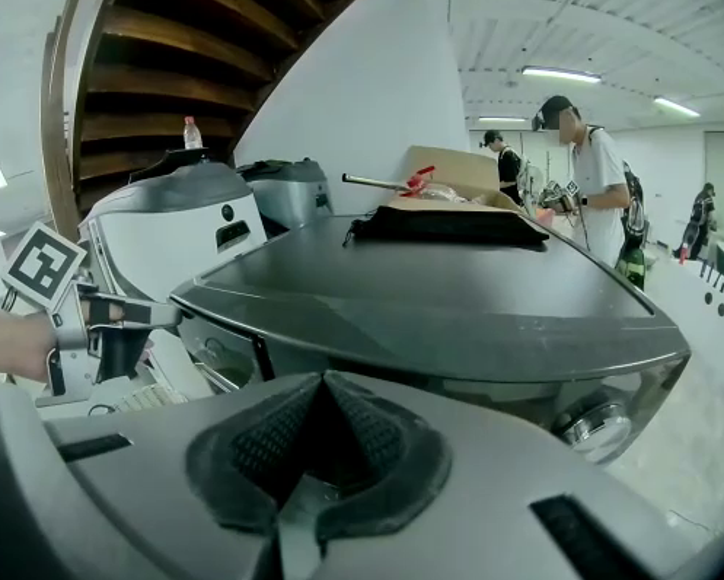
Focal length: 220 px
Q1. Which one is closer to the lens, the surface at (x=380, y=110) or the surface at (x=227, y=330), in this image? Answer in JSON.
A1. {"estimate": "surface at (x=227, y=330)"}

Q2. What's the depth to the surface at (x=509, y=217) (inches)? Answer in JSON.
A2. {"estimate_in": 17.2}

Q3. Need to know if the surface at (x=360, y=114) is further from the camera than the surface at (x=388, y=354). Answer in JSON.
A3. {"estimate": true}

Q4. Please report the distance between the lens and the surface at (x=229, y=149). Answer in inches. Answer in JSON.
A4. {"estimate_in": 55.0}

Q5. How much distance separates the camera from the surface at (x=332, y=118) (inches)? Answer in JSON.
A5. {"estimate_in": 48.0}

